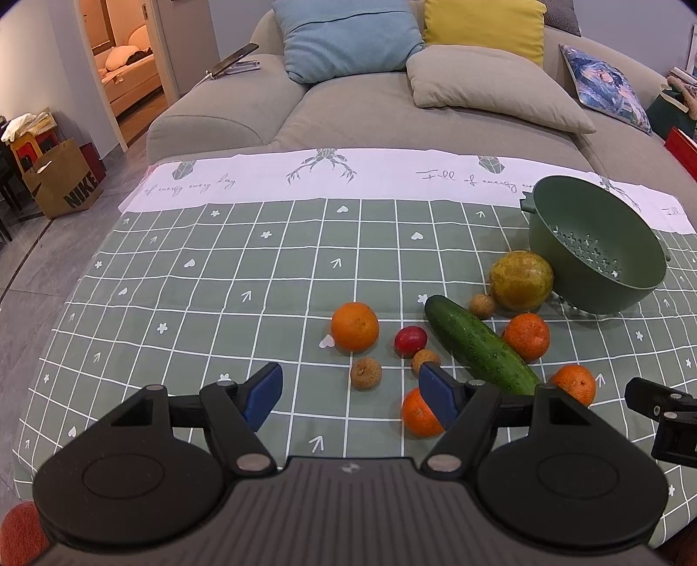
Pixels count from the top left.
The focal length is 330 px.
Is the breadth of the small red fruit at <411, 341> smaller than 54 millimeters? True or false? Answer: True.
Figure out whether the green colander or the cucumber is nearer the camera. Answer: The cucumber.
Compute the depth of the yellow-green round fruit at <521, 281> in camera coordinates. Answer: 282 millimeters.
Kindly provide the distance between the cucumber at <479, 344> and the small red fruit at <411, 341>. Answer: 62 millimeters.
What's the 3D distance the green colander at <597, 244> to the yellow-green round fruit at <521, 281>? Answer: 222 millimeters.
